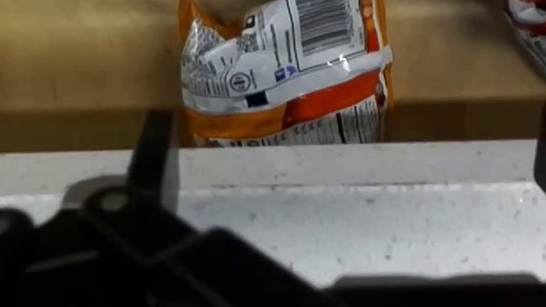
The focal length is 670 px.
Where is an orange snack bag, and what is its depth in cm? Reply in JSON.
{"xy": [284, 74], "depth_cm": 30.9}
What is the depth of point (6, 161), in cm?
24.3
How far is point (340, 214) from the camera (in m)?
0.22
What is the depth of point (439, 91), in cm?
36.5
